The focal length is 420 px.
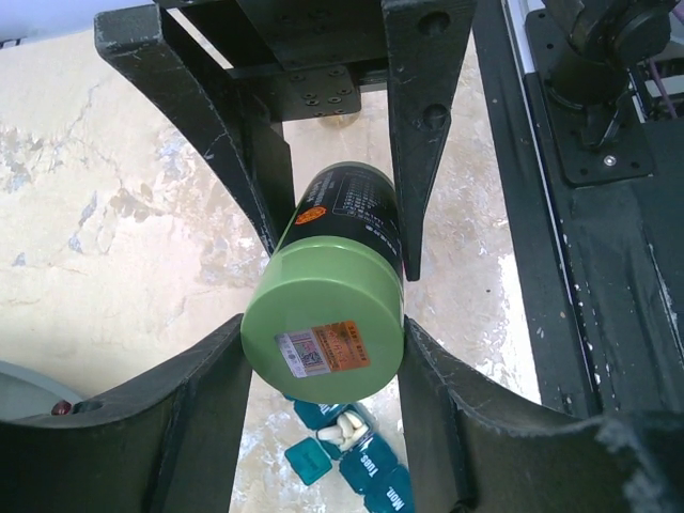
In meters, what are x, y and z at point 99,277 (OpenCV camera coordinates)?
(-0.262, 0.018, 0.435)

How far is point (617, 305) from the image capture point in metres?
0.323

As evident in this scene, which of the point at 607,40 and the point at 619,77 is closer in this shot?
the point at 607,40

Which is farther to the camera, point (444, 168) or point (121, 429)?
point (444, 168)

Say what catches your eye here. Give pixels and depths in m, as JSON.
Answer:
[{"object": "organizer", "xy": [374, 476], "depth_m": 0.301}]

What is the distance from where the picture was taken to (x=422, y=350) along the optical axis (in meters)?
0.112

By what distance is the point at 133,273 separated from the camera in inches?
16.84

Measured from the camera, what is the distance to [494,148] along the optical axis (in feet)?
1.292

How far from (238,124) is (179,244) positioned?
0.314 meters

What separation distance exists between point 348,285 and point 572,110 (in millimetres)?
362

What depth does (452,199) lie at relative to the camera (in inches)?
15.15

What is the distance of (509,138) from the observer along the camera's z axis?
0.394 m

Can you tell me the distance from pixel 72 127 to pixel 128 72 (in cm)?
50.5

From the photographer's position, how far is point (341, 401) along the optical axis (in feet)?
0.446

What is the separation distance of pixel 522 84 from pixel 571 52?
0.071 m

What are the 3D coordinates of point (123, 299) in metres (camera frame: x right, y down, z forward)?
(-0.229, 0.040, 0.420)

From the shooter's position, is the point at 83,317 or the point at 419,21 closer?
the point at 419,21

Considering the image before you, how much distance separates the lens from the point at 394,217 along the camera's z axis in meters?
0.171
